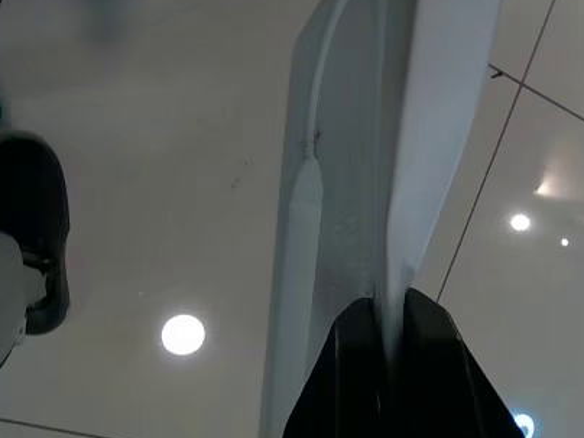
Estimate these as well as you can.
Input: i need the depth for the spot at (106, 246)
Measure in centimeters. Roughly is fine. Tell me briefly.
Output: 64 cm, roughly.
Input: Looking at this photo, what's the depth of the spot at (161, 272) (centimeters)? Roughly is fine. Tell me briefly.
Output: That's 66 cm.
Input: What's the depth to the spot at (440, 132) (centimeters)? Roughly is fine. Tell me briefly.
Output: Roughly 9 cm from the viewpoint.
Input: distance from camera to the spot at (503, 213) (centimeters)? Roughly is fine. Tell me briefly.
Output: 75 cm or so.
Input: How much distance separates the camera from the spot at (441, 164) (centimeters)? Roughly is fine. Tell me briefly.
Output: The camera is 9 cm from the spot at (441, 164).
